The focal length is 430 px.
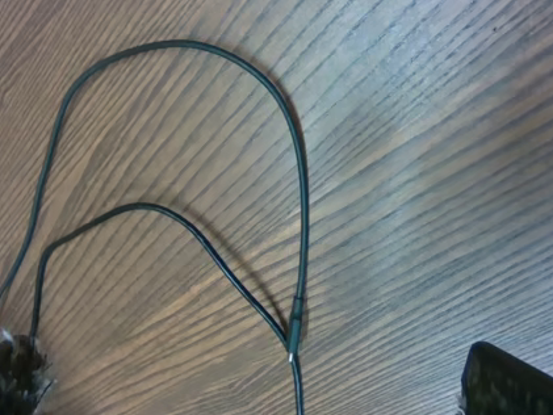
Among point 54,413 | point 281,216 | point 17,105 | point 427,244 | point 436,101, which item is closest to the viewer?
point 436,101

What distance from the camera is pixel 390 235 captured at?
236 millimetres

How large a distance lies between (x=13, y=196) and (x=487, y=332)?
1.156 ft

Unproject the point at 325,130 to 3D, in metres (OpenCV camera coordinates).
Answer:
(0.026, -0.042, 0.232)

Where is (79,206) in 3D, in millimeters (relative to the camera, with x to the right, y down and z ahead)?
(-148, -1, 313)

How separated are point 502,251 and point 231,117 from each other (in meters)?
0.16

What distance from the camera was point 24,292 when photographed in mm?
367

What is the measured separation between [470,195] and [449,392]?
118 mm

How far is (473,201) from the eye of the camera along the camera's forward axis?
216 millimetres

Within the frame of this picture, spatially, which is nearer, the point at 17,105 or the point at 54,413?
the point at 17,105

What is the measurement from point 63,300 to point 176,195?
0.524 ft

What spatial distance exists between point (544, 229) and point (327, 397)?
0.17 metres

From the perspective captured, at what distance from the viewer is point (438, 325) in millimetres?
240

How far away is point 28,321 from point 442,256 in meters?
0.36

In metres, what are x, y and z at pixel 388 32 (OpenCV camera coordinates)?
(0.054, -0.085, 0.208)

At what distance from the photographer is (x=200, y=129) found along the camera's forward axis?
0.849 ft

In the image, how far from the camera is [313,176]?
24.2 cm

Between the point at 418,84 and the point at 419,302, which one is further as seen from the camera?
the point at 419,302

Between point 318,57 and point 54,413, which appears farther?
point 54,413

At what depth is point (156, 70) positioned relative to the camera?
258 mm

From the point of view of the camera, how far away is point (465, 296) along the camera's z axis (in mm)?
230

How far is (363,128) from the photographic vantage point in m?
0.23

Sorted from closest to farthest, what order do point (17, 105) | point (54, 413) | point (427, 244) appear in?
point (427, 244), point (17, 105), point (54, 413)
